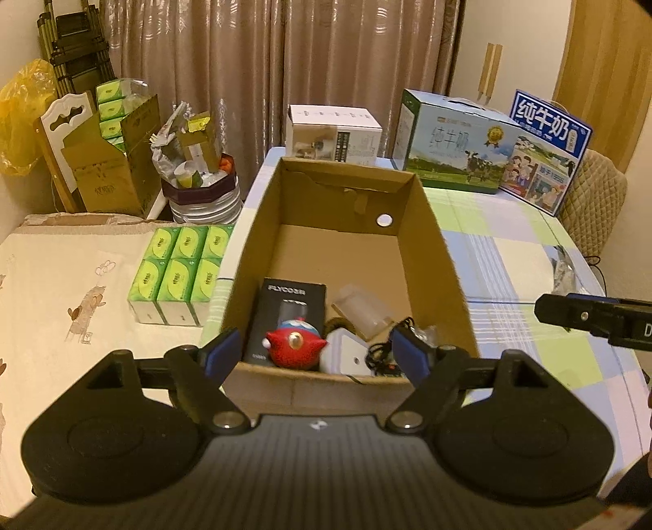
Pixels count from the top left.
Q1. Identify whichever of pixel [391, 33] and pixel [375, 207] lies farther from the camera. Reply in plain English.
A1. Pixel [391, 33] is the more distant one.

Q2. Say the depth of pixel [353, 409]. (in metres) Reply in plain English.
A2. Its depth is about 0.233 m.

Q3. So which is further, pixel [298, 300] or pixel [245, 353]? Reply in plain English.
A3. Pixel [298, 300] sits farther back.

